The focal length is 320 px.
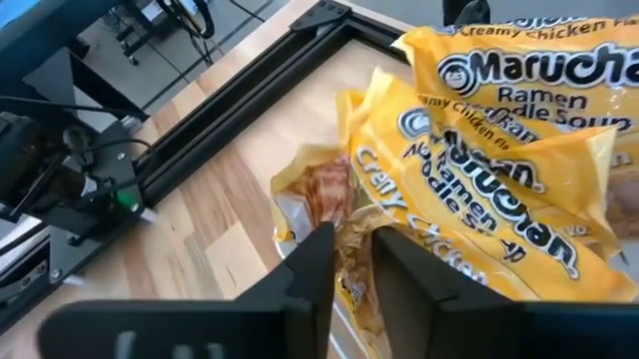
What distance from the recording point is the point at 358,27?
367mm

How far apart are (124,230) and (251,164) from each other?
0.163 meters

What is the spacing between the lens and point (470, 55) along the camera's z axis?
0.515 ft

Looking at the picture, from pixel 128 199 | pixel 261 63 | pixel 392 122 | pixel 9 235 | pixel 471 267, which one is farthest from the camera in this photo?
pixel 9 235

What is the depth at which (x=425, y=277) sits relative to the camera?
0.068 metres

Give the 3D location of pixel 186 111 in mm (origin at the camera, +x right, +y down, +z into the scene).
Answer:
(-193, -98, 452)

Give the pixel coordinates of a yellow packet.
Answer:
(348, 224)

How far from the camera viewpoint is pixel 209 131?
0.374 metres

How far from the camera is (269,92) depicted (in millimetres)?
376

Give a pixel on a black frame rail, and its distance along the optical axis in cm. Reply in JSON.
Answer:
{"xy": [250, 74], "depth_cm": 40.6}

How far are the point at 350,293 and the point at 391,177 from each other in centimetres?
5.3

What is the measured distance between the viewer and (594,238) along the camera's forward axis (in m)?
0.137

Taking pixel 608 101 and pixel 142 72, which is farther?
pixel 142 72

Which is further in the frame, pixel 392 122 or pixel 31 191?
pixel 31 191

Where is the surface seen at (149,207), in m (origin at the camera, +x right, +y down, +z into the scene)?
(-0.199, 0.031, 0.366)

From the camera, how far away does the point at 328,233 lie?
9.2 centimetres

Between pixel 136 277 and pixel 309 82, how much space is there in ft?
0.922

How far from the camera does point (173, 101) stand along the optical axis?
0.484 m

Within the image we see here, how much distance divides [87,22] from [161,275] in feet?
1.368
